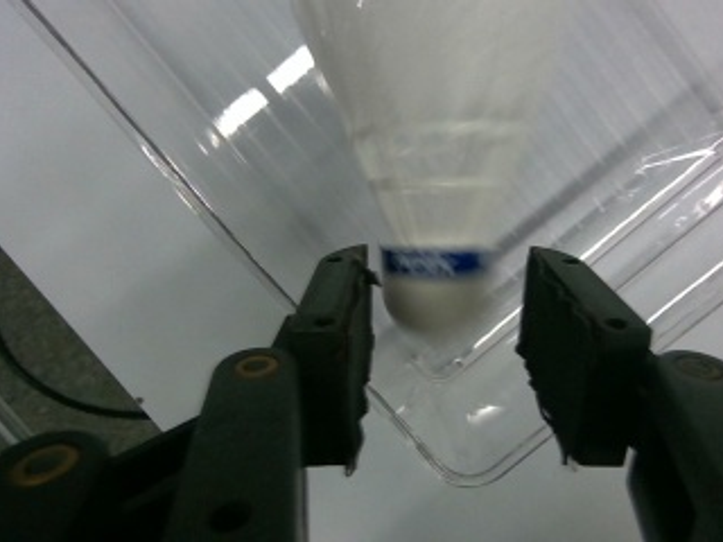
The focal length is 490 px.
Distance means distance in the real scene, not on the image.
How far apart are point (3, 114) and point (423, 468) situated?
0.674 ft

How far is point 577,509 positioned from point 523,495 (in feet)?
0.077

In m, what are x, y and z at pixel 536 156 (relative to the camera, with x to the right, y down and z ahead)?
(0.065, -0.042, 0.177)

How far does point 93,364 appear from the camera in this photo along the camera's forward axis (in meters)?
0.833

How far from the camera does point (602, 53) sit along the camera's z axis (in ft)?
0.564

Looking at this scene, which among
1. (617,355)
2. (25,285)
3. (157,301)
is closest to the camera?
(617,355)

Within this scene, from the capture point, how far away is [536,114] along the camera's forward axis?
17.5 cm

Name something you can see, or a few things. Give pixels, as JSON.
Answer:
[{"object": "white feathered shuttlecock", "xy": [437, 125]}]

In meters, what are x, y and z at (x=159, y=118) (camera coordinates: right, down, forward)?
(-0.073, -0.056, 0.185)

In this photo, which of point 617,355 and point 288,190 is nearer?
point 617,355

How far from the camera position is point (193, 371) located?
19.6 cm

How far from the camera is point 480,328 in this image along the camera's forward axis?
0.186 meters

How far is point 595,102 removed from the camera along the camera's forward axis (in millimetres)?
174

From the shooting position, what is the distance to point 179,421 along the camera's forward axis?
198 mm

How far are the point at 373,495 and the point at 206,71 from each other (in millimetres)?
174

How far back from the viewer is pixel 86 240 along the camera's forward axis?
0.192 meters

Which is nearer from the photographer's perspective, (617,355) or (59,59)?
(617,355)

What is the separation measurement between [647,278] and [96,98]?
216mm
